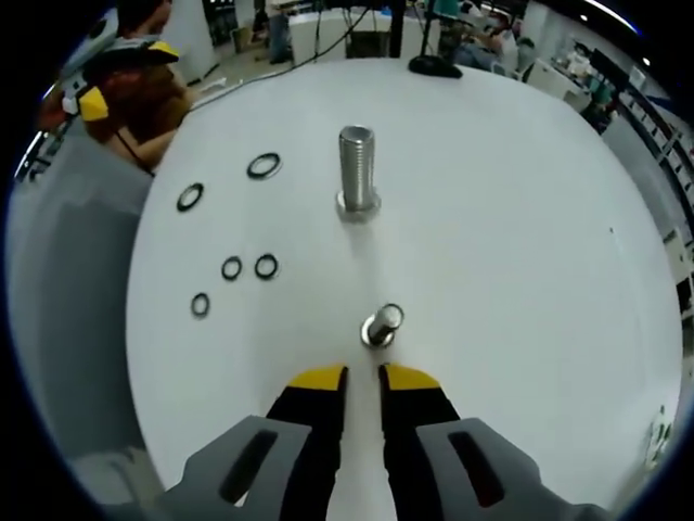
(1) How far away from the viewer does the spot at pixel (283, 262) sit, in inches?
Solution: 5.9 in.
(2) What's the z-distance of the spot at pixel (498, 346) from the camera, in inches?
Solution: 4.9 in.
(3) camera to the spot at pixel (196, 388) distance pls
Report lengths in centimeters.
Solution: 11.4 cm.
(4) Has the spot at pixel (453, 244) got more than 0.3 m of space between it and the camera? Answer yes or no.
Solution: No.
